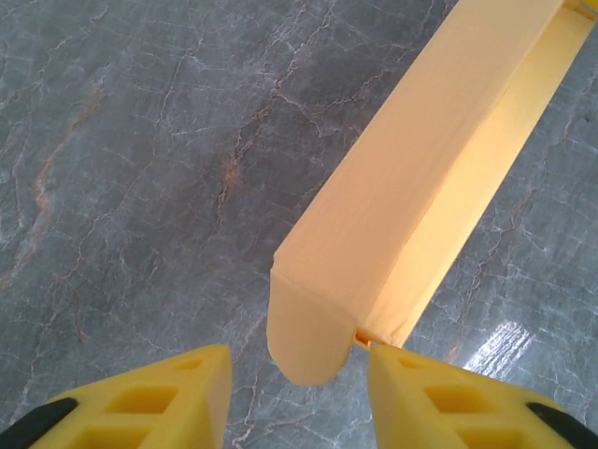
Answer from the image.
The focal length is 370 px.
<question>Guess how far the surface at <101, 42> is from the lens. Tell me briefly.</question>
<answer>From where the picture was taken, the surface at <101, 42> is about 238 mm away.</answer>
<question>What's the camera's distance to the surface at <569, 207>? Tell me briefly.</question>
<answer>The surface at <569, 207> lies at roughly 232 mm from the camera.</answer>
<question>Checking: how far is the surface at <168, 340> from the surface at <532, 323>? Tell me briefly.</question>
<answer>Going straight from the surface at <168, 340> to the surface at <532, 323> covers 213 mm.</answer>
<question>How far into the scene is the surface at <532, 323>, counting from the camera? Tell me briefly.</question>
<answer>The surface at <532, 323> appears at a camera distance of 217 mm.</answer>
